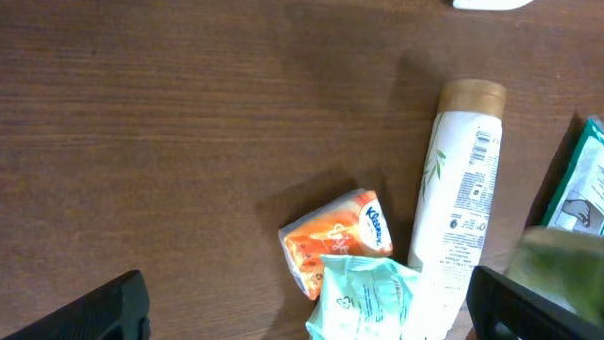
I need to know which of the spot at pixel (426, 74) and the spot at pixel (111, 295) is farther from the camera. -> The spot at pixel (426, 74)
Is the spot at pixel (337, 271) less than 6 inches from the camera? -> Nope
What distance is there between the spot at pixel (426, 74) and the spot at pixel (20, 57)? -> 11.4 inches
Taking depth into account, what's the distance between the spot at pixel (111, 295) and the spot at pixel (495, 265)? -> 12.9 inches
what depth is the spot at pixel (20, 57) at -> 7.7 inches
